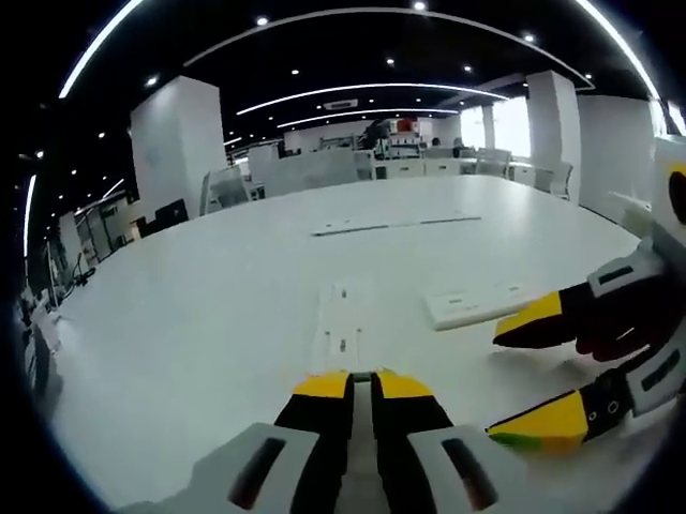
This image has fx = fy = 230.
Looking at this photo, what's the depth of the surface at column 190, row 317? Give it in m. 0.197 m
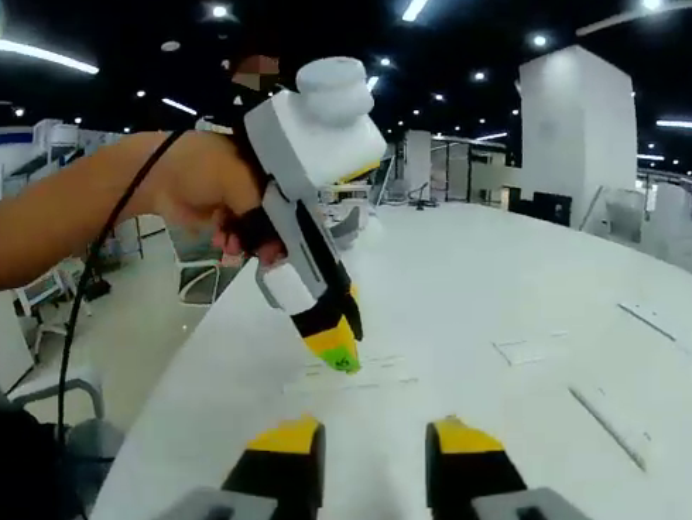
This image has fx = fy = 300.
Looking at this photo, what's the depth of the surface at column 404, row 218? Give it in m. 1.102 m
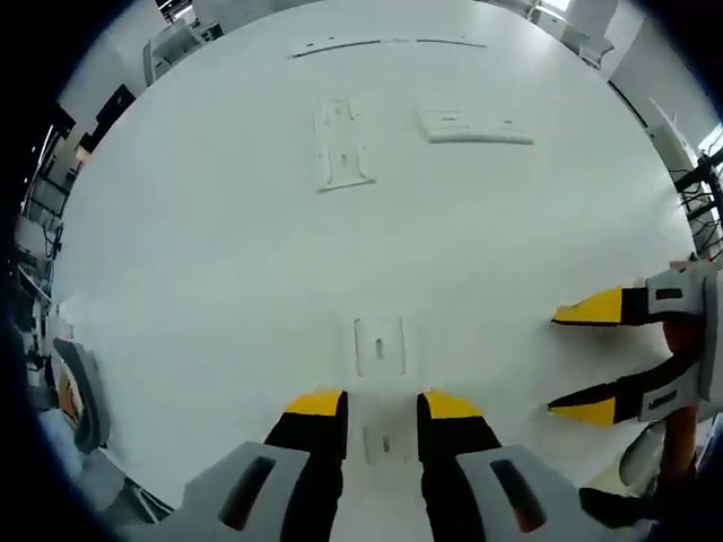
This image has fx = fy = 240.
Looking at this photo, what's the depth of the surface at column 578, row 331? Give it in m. 0.125 m
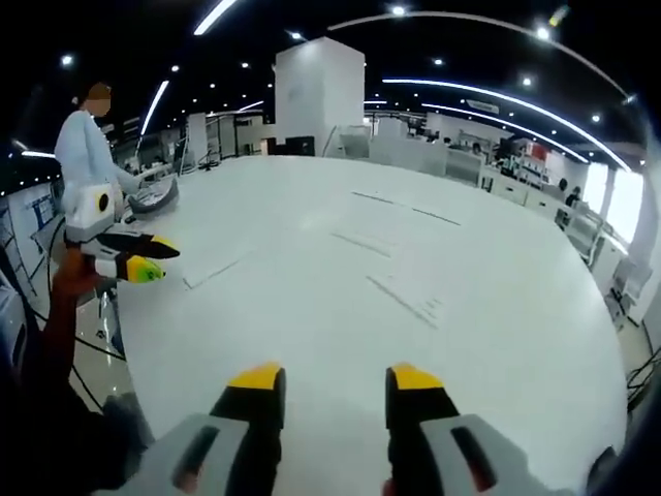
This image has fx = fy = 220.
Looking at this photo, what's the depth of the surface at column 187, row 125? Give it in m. 4.255 m
